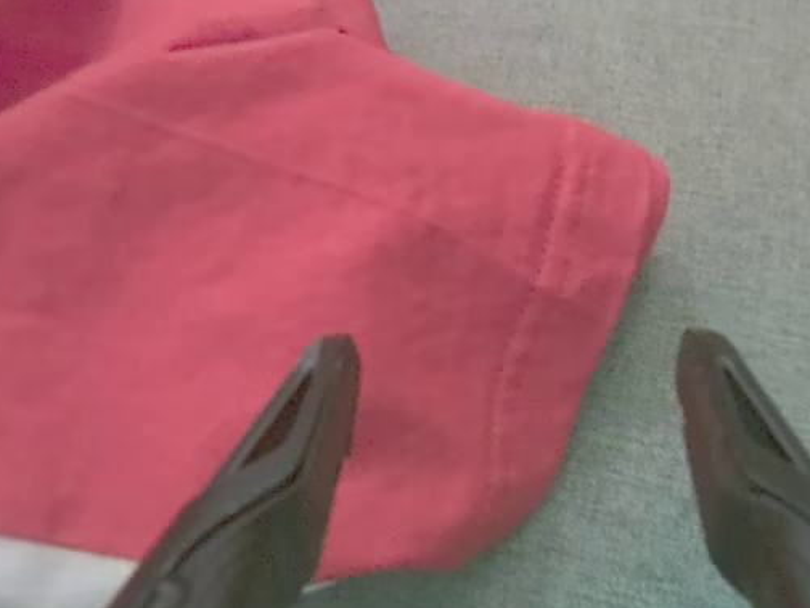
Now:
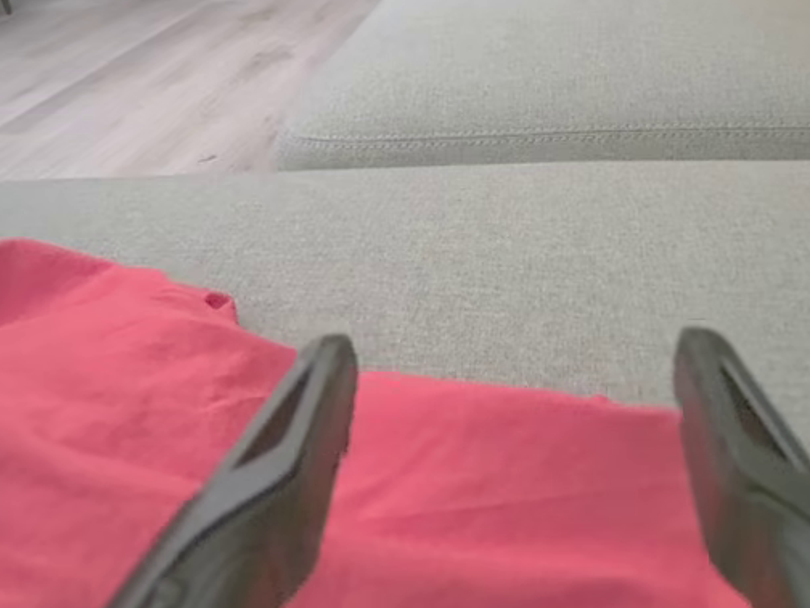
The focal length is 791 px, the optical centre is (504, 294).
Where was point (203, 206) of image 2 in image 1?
out of view
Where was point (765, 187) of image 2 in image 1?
out of view
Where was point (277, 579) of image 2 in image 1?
on the gripper
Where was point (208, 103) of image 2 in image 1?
out of view
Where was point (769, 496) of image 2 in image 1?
on the gripper
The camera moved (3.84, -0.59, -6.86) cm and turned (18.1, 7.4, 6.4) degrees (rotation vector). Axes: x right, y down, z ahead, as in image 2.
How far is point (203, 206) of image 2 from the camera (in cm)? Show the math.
Same point in image 1: out of view, so can't triangulate
Depth by eye: about 41.9 cm
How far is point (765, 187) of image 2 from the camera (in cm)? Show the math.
Same point in image 1: out of view, so can't triangulate
Depth by eye: about 40.4 cm
